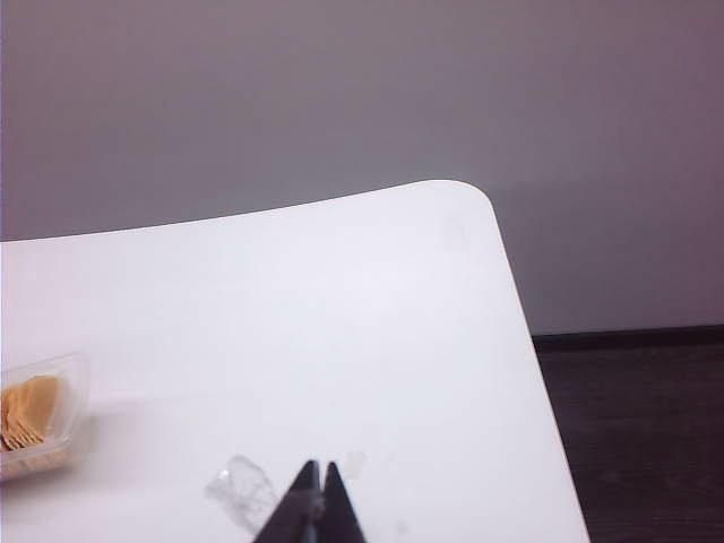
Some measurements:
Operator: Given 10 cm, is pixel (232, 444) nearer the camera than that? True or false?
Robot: false
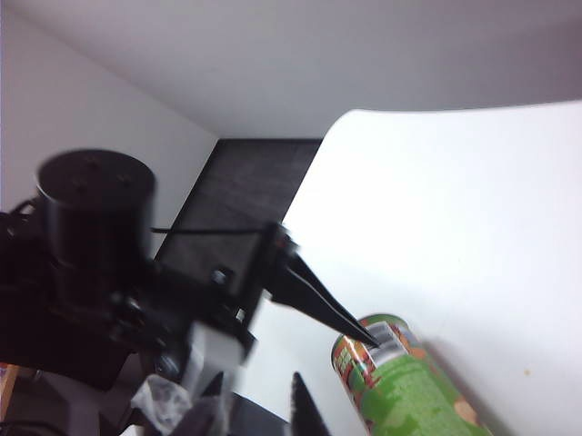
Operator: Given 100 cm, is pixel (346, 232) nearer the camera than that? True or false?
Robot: true
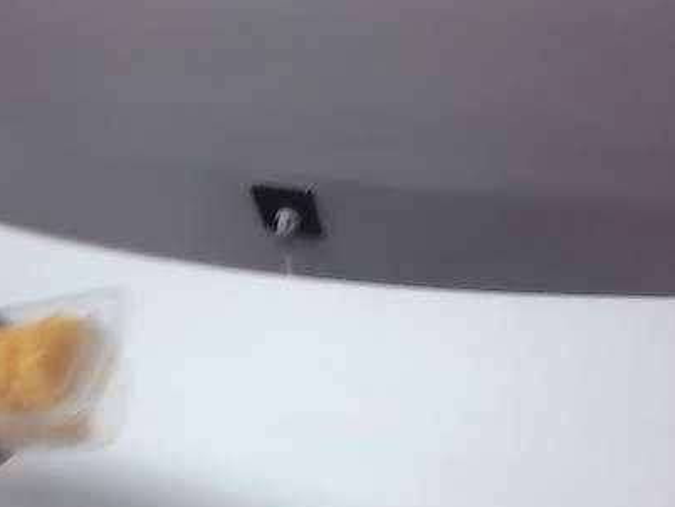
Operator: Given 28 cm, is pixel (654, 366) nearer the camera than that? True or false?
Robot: false
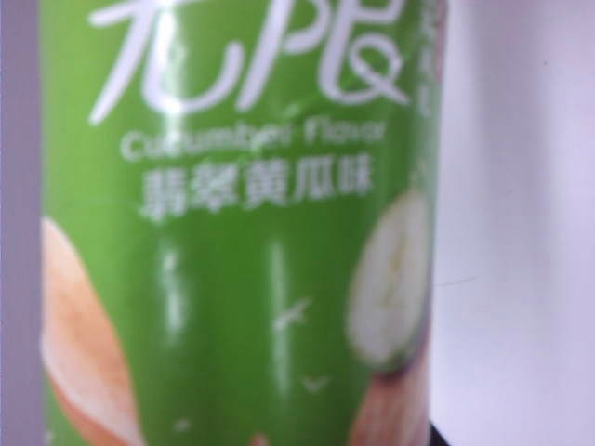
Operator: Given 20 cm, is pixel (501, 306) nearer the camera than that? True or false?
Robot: false
